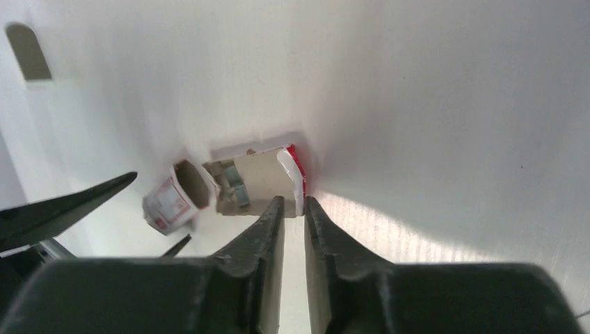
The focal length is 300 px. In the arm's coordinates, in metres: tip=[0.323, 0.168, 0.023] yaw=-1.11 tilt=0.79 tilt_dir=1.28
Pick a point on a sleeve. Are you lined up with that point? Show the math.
Sleeve: pixel (171, 200)
Going straight down, the gripper lands at: (312, 189)
Offset right in the image ≈ -0.111 m
Offset up in the image ≈ -0.033 m
Image right, in the arm's axes = (cos(yaw), sin(yaw)) = (cos(-1.11), sin(-1.11)) = (0.445, -0.896)
Image up, in the arm's axes = (-sin(yaw), cos(yaw)) = (0.896, 0.445)
Move = offset right × image right + offset up × image up = -0.111 × (0.445, -0.896) + (-0.033) × (0.896, 0.445) = (-0.079, 0.085) m
Target = tip + move = (0.323, 0.168) + (-0.079, 0.085) = (0.244, 0.253) m
Distance to move = √((-0.079)² + 0.085²) = 0.116 m
Lined up (within 0.02 m)? 0.116 ≥ 0.02, so no
